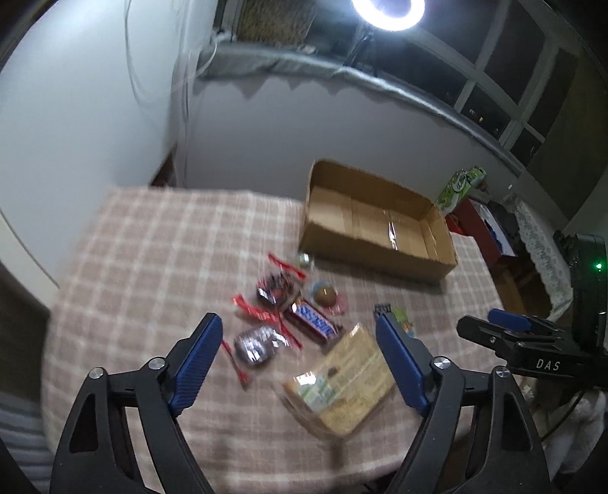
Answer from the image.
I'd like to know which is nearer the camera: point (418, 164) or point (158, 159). point (158, 159)
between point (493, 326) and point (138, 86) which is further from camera point (138, 86)
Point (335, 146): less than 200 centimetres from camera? yes
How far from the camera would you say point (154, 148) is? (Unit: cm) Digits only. 49.7
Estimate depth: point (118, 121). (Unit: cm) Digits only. 29.1
